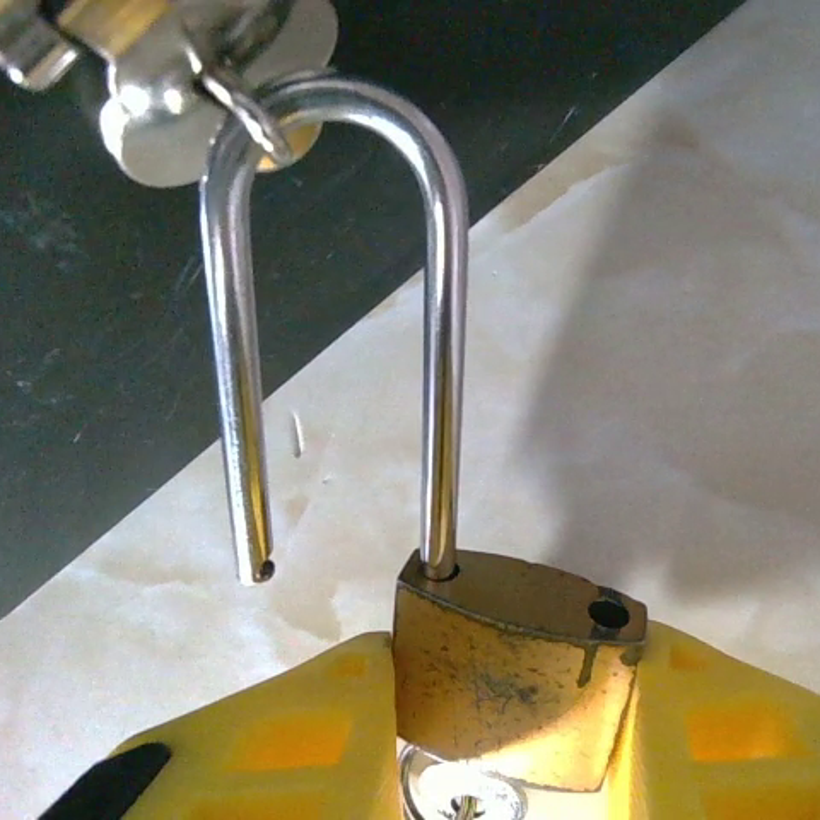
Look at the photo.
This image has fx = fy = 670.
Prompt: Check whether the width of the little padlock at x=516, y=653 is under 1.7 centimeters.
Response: no

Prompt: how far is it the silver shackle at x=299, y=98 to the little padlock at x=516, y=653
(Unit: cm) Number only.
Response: 6.2

